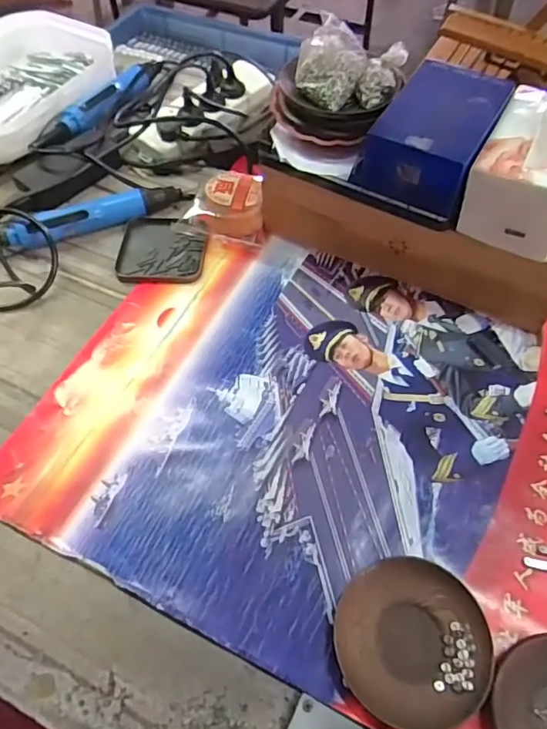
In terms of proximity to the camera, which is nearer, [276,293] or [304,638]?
[304,638]

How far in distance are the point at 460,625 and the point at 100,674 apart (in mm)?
276

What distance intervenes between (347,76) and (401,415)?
0.332 m

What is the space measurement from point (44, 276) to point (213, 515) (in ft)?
1.174

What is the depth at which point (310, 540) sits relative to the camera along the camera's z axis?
0.466 metres

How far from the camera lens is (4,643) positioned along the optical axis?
1.392 ft

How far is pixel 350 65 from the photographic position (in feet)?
1.739

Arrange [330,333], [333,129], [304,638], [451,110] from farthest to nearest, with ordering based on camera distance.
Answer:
1. [330,333]
2. [333,129]
3. [451,110]
4. [304,638]

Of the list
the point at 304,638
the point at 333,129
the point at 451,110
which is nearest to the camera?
the point at 304,638

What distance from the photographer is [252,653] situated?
0.417m

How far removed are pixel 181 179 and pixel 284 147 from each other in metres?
0.234

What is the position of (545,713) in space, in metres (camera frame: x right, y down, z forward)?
(0.192, 0.248, 0.387)

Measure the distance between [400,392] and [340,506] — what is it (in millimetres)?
132

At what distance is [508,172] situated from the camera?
46.0 centimetres

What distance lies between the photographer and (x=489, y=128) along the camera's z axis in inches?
19.50

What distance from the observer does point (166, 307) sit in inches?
24.13

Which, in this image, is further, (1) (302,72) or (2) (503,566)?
(1) (302,72)

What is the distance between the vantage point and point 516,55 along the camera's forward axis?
1.236 metres

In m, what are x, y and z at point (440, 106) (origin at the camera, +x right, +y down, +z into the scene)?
(0.149, -0.231, 0.489)

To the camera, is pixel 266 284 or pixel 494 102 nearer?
pixel 494 102

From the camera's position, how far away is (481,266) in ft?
1.886

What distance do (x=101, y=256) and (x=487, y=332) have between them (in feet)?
1.516

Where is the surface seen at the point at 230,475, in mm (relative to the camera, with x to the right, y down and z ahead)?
(-39, 102, 503)
